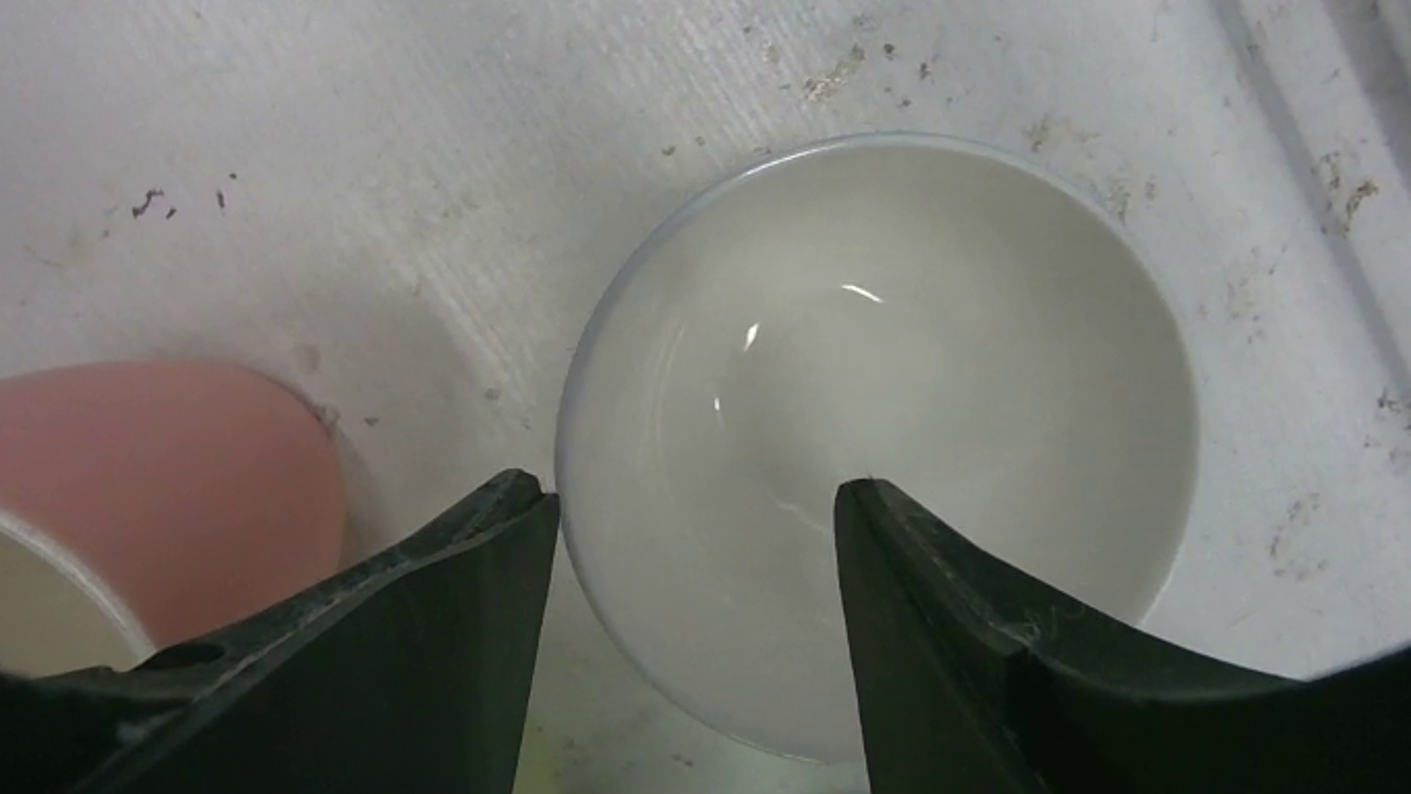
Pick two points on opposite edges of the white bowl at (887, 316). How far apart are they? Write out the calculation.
Physical size: about 11.5 cm
Opposite edges: (579, 573), (1155, 289)
Size in the image = sqrt((1155 - 579)^2 + (573 - 289)^2) = 642 px
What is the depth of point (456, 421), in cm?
21.7
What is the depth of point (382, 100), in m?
0.198
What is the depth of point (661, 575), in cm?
17.8
